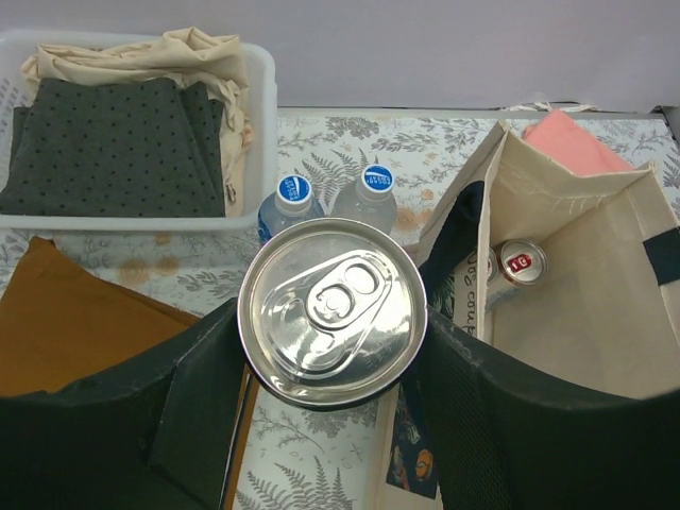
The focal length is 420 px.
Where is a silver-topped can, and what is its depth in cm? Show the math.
Position in the image: (334, 303)
Edge pixels: (313, 220), (350, 405)
Span in the image = √((350 - 313)² + (405 - 220)²) = 189 px
Actual span ≈ 5.4 cm
Distance from the camera = focal length · actual span / span in the image = 420 · 5.4 / 189 = 12.0 cm
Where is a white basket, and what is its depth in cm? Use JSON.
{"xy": [17, 43], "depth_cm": 50.2}
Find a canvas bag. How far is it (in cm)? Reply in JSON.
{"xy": [598, 324], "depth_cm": 37.7}
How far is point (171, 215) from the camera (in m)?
0.486
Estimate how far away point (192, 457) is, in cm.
9.4
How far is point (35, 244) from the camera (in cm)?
45.2
